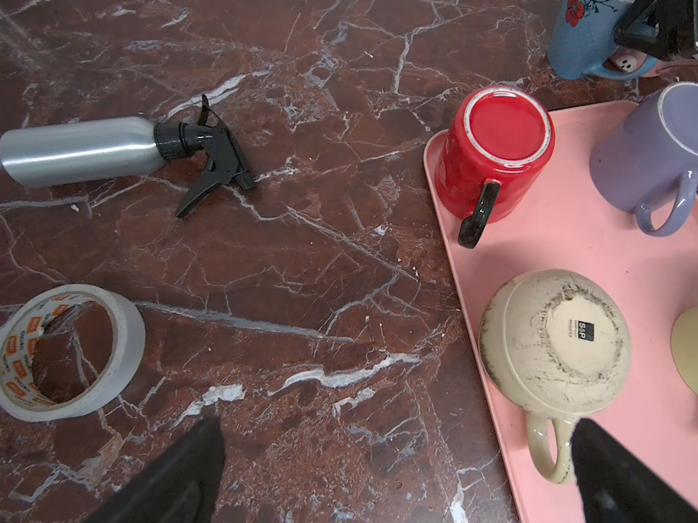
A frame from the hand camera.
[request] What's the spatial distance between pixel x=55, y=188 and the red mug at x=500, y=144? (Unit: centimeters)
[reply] The estimated distance from the red mug at x=500, y=144 to pixel x=55, y=188 is 40.4 centimeters.
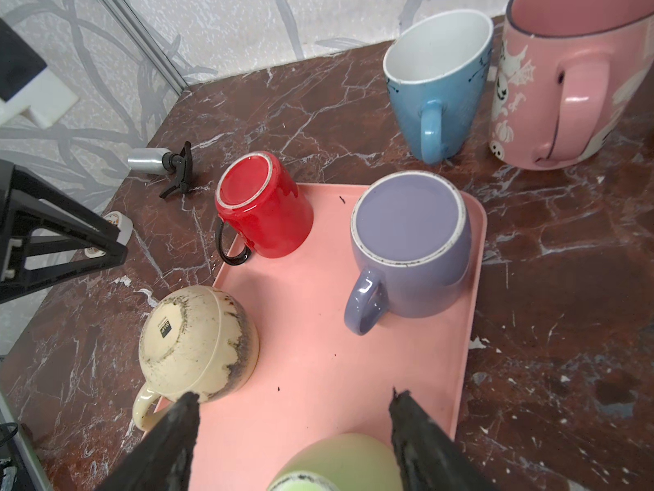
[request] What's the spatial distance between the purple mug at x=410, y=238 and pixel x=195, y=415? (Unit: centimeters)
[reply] The estimated distance from pixel x=195, y=415 to the purple mug at x=410, y=238 is 15.5 centimeters.
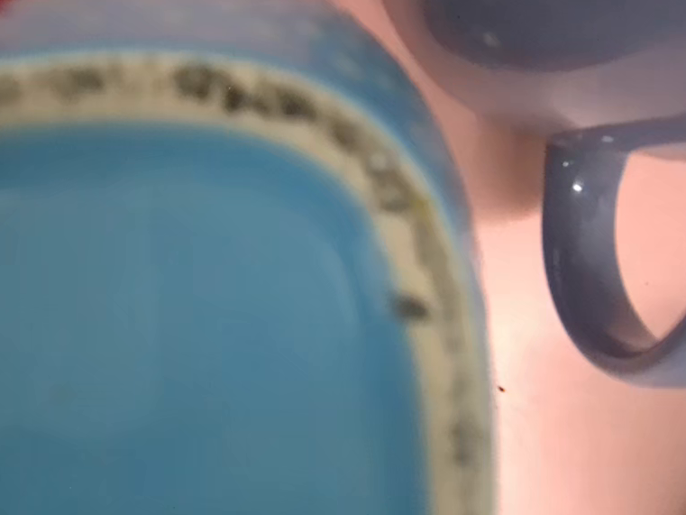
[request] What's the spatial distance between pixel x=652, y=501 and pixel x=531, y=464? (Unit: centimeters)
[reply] The estimated distance from pixel x=531, y=464 to pixel x=652, y=501 is 3.1 centimeters.
